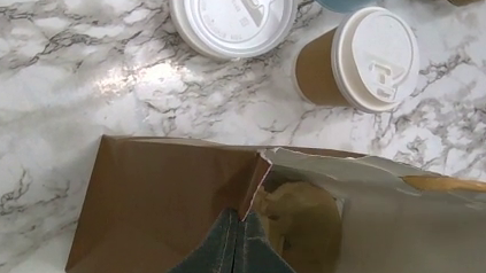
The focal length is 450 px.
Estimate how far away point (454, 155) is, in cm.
57.3
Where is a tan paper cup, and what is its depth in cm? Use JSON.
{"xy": [362, 65], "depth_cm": 36.4}
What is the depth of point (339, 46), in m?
0.361
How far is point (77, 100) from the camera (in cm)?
35.3
